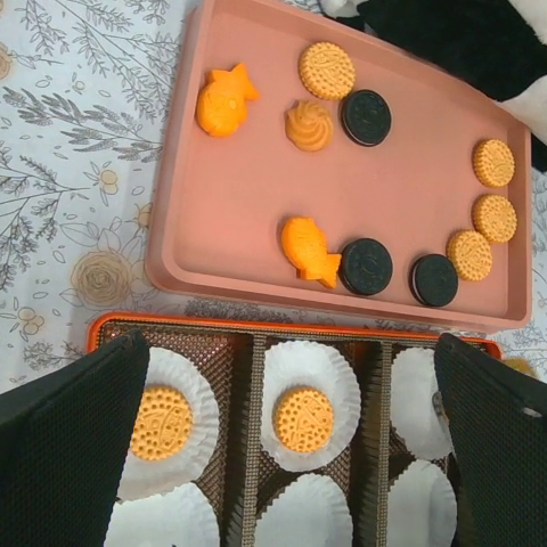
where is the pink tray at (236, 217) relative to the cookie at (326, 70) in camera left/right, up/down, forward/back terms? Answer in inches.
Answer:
2.7 to the left, 4.9 down, 1.3 back
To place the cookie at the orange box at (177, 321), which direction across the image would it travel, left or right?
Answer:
left
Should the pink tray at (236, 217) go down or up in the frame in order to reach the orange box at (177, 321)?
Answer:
down
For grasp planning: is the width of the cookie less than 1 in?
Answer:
no
